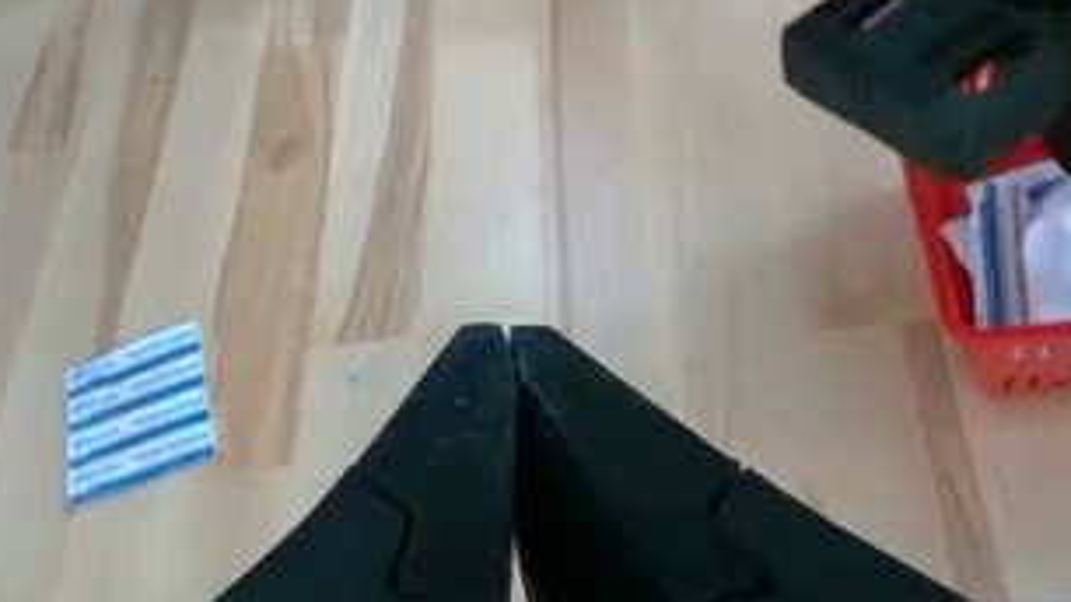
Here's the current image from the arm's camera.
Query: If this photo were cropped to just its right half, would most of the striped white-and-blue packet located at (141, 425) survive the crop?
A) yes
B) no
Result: B
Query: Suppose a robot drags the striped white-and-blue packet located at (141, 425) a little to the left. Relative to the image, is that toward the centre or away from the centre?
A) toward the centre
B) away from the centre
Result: B
